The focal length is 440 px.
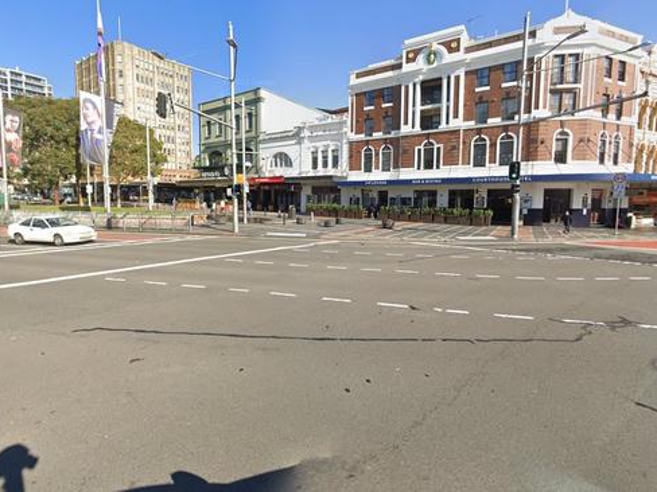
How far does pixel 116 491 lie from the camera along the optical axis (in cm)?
299

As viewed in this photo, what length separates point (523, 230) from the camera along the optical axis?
27859mm

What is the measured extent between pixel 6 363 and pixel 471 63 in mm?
36066

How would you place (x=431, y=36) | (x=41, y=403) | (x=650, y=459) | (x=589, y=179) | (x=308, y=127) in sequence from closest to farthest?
(x=650, y=459), (x=41, y=403), (x=589, y=179), (x=431, y=36), (x=308, y=127)

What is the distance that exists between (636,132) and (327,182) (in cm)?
2686

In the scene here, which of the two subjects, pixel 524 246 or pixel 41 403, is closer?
pixel 41 403

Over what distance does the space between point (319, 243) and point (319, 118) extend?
2970 cm

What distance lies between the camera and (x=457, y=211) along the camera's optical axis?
32640 millimetres

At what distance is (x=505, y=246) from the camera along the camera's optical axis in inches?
764

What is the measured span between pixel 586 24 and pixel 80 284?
33.5 metres

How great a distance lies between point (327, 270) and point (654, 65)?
1414 inches

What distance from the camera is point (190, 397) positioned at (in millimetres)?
4367

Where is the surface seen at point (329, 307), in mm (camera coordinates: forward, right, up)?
(7930, 29, -1104)

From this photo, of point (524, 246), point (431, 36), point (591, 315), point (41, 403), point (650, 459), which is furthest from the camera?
point (431, 36)

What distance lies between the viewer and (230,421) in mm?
3853

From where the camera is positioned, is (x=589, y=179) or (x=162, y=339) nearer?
(x=162, y=339)

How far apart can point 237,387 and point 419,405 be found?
1.84 m

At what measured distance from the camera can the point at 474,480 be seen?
2.89 m

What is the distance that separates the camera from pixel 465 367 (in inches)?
193

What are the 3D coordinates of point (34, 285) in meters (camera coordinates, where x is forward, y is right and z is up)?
(10.52, -6.59, -0.90)

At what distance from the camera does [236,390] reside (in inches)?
177

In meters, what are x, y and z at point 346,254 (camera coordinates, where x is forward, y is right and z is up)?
(16.38, 0.71, -0.33)
